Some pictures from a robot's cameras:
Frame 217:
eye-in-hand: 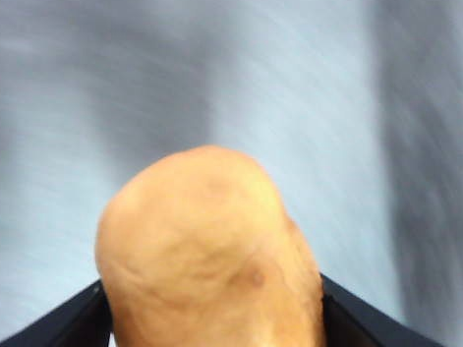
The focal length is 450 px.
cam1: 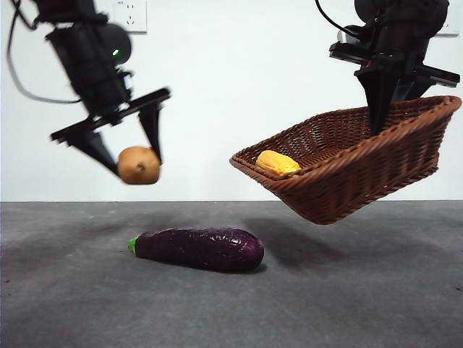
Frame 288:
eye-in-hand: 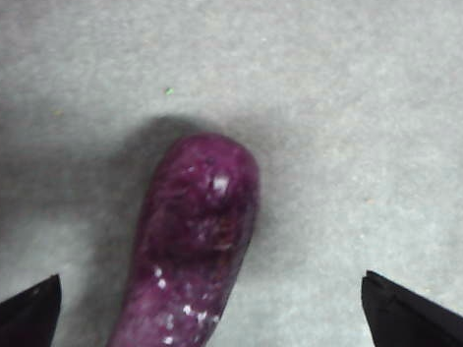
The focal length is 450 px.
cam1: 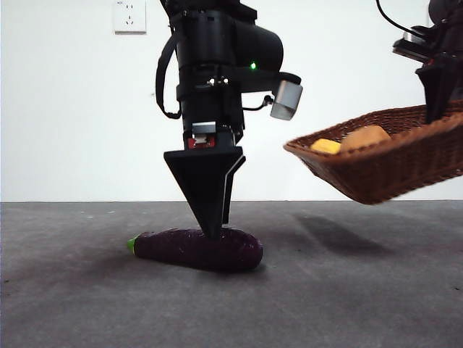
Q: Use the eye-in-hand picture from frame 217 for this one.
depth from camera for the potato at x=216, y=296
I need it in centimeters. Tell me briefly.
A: Somewhere near 9.3 cm.
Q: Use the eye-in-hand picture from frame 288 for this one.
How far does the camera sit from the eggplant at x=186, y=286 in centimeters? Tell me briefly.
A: Somewhere near 14.4 cm.
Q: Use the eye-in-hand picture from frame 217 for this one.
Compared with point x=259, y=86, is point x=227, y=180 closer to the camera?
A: Yes.
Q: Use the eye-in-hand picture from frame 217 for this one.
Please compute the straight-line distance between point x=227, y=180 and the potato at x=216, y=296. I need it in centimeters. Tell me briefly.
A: Around 2.5 cm, point to point.
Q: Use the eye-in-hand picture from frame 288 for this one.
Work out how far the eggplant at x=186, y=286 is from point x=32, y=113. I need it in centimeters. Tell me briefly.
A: About 8.4 cm, straight-line.
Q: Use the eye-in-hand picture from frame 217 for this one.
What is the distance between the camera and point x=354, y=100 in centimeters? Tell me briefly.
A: 27.2 cm or so.
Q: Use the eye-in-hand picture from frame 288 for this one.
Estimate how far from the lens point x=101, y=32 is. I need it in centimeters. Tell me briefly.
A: About 15.6 cm.
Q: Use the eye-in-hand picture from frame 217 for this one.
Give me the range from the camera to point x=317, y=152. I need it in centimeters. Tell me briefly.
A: That's 26.4 cm.
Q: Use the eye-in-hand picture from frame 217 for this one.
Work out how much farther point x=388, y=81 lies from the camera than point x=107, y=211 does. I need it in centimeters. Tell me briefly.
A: Around 17.7 cm deeper.
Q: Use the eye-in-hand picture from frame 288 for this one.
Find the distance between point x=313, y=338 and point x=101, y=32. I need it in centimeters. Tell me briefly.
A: About 14.7 cm apart.
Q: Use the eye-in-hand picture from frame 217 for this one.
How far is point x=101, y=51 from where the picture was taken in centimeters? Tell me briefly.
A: I'd say 21.2 cm.
